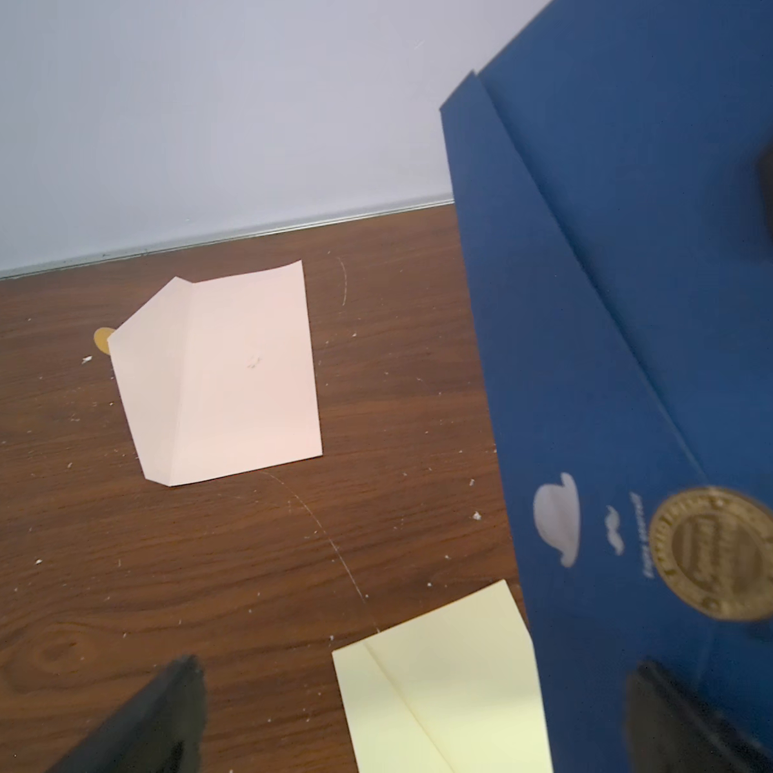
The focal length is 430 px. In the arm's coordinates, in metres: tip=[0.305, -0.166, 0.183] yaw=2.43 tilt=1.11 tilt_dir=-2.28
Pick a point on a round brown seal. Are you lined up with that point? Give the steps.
Round brown seal: pixel (721, 524)
Spot straight below the gripper: (412, 726)
Error right in the picture ≈ 0.054 m
Error up in the picture ≈ 0.015 m
Picture right, in the arm's axes = (cos(yaw), sin(yaw)) = (cos(2.43), sin(2.43)) = (-0.757, 0.653)
Picture up, in the arm's axes = (-sin(yaw), cos(yaw)) = (-0.653, -0.757)
Move = error right * picture right + error up * picture up = 0.054 * (-0.757, 0.653) + 0.015 * (-0.653, -0.757) = (-0.051, 0.024) m
Goal = tip + move = (0.305, -0.166) + (-0.051, 0.024) = (0.254, -0.142) m
Length of the move = sqrt((-0.051)^2 + 0.024^2) = 0.056 m
Lined up (within 0.02 m)? 0.056 >= 0.02, so no
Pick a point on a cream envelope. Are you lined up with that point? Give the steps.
Cream envelope: pixel (441, 696)
Spot straight below the gripper: (412, 726)
Error right in the picture ≈ 0.016 m
Error up in the picture ≈ 0.012 m
Picture right, in the arm's axes = (cos(yaw), sin(yaw)) = (cos(2.43), sin(2.43)) = (-0.757, 0.653)
Picture up, in the arm's axes = (-sin(yaw), cos(yaw)) = (-0.653, -0.757)
Move = error right * picture right + error up * picture up = 0.016 * (-0.757, 0.653) + 0.012 * (-0.653, -0.757) = (-0.020, 0.001) m
Goal = tip + move = (0.305, -0.166) + (-0.020, 0.001) = (0.285, -0.165) m
Length of the move = sqrt((-0.020)^2 + 0.001^2) = 0.02002 m
Lined up (within 0.02 m)? 0.02002 >= 0.02, so no
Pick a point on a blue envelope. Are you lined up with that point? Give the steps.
Blue envelope: pixel (695, 357)
Spot straight below the gripper: (412, 726)
Error right in the picture ≈ 0.050 m
Error up in the picture ≈ 0.037 m
Picture right, in the arm's axes = (cos(yaw), sin(yaw)) = (cos(2.43), sin(2.43)) = (-0.757, 0.653)
Picture up, in the arm's axes = (-sin(yaw), cos(yaw)) = (-0.653, -0.757)
Move = error right * picture right + error up * picture up = 0.050 * (-0.757, 0.653) + 0.037 * (-0.653, -0.757) = (-0.062, 0.005) m
Goal = tip + move = (0.305, -0.166) + (-0.062, 0.005) = (0.243, -0.161) m
Length of the move = sqrt((-0.062)^2 + 0.005^2) = 0.062 m
Lined up (within 0.02 m)? 0.062 >= 0.02, so no
